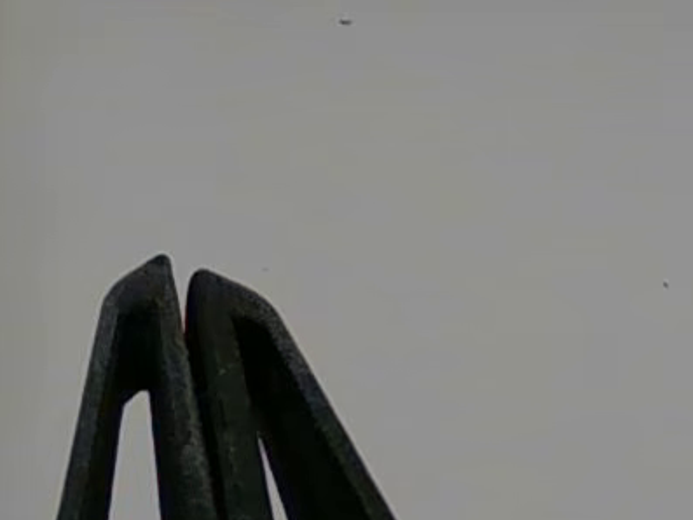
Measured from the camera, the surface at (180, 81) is 13.7 inches away.
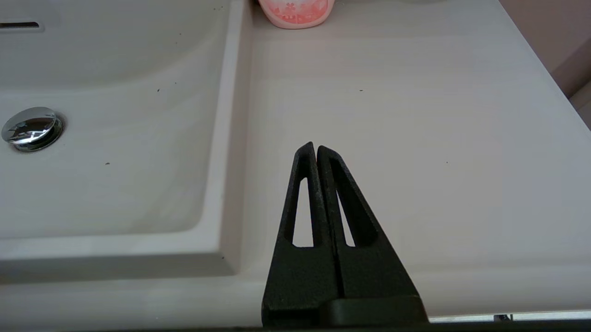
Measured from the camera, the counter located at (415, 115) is 12.9 inches away.
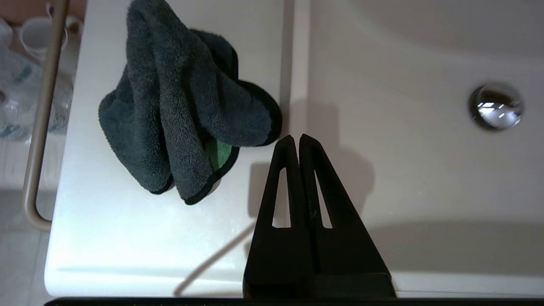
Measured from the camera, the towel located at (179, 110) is 7.7 inches away.
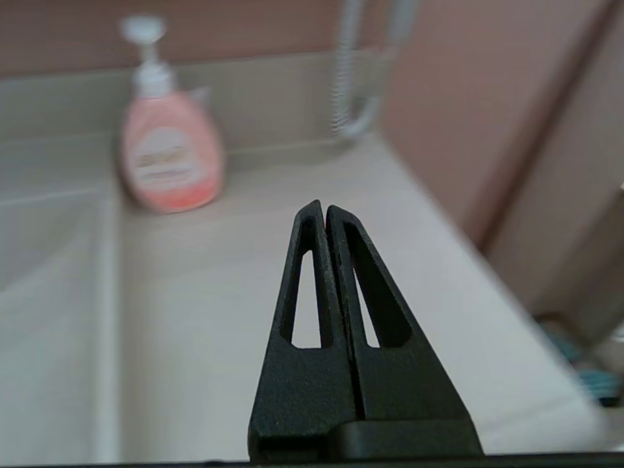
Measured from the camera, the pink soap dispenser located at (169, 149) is 17.0 inches away.
